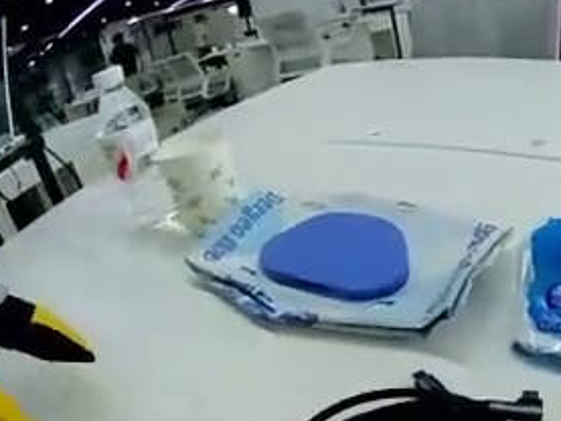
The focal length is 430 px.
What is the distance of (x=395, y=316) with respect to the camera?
0.727ft

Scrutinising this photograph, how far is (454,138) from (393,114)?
151 mm

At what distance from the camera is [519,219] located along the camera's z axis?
0.288 metres

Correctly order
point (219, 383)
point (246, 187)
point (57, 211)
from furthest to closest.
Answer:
point (57, 211) > point (246, 187) > point (219, 383)

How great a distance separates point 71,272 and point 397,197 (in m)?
0.353

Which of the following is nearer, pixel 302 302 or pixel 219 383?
pixel 219 383

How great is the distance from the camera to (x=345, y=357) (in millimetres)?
221

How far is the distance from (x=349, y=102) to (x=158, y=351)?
58.1 cm

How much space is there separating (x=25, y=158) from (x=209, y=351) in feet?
2.817

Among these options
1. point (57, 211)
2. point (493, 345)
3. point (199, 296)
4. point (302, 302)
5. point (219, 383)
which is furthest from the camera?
point (57, 211)

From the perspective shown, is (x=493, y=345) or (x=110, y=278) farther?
(x=110, y=278)

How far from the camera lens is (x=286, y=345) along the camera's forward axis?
243 millimetres

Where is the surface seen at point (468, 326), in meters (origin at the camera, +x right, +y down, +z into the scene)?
(0.103, 0.063, 0.213)

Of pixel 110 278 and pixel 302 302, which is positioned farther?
pixel 110 278

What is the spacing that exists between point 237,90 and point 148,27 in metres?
2.123

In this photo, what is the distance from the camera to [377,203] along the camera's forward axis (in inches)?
12.81

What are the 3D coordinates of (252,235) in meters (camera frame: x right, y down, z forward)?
(-0.023, 0.020, 0.346)

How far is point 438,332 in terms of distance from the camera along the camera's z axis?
0.708ft

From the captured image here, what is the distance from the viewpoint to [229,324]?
27.6 cm

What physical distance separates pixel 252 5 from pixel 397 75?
459.8 cm

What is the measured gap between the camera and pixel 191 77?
4574mm

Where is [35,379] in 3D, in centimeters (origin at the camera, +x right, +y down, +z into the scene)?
(-20.2, 12.3, 28.4)

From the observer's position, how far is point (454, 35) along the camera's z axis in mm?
1068
